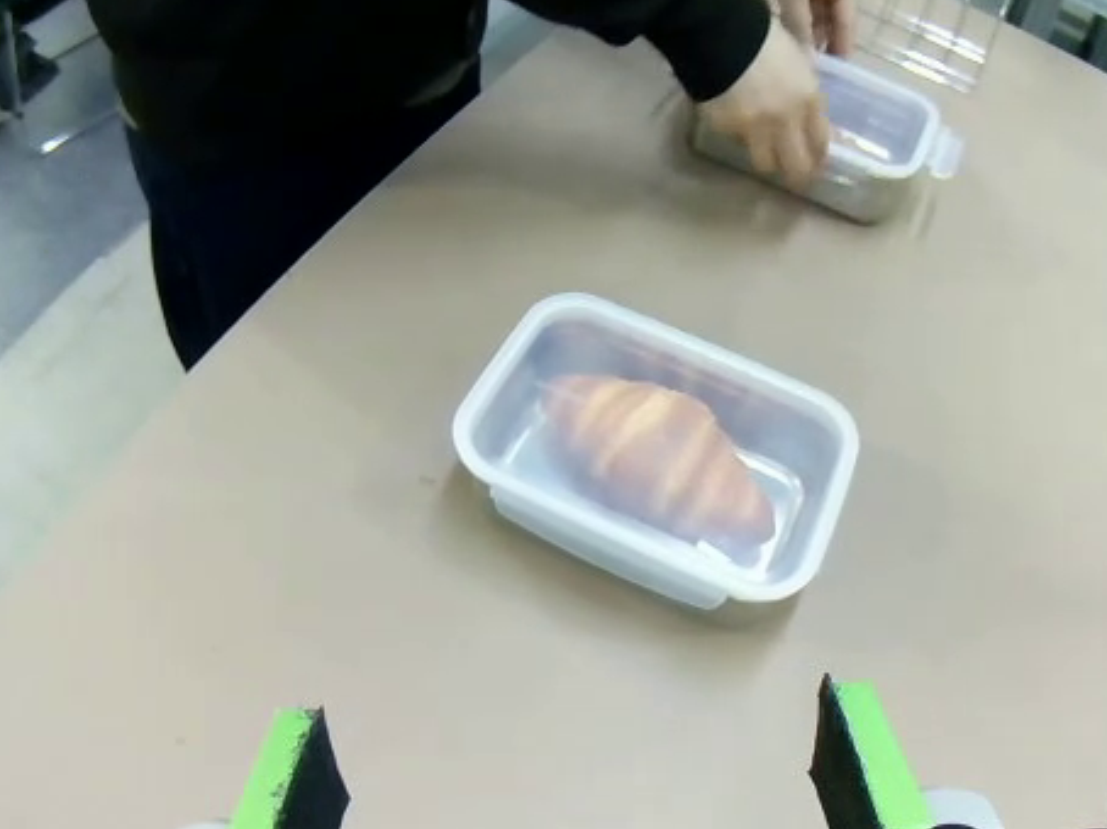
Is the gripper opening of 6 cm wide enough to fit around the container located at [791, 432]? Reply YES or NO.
NO.
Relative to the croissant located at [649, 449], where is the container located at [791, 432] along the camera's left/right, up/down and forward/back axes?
7.9 cm to the right / 0.9 cm up / 1.3 cm forward.
